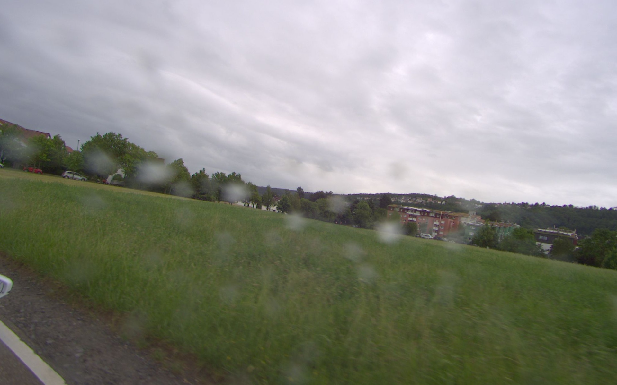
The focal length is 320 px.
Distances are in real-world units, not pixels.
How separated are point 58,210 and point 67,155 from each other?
81817 mm

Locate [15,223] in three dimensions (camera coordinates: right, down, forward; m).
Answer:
(-6.37, 0.47, 6.87)

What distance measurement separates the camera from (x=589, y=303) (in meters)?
5.88

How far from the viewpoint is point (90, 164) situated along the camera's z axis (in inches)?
2460

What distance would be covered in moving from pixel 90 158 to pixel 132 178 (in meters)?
8.58

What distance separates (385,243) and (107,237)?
14690 millimetres

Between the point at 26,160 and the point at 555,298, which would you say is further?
the point at 26,160

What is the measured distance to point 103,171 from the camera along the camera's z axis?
6368cm

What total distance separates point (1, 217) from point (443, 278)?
373 inches

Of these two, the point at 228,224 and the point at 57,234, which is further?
the point at 228,224

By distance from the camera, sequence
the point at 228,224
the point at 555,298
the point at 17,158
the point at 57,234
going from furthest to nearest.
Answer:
the point at 17,158 > the point at 228,224 > the point at 555,298 > the point at 57,234

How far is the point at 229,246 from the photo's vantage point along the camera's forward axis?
741cm

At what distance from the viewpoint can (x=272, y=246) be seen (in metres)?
7.60

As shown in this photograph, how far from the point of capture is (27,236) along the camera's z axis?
566 centimetres

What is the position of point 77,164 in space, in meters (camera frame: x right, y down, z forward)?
(-45.16, -6.93, 61.72)

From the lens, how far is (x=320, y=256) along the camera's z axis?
6.95 m

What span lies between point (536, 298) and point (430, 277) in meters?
2.01

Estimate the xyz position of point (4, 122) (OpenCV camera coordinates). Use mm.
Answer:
(-71307, -17606, 73901)

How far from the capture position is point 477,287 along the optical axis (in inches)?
272

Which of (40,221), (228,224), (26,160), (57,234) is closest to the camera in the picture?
(57,234)

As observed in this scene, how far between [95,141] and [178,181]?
57.5 feet

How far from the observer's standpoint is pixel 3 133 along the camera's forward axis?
66.8 meters

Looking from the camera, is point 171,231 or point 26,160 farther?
point 26,160
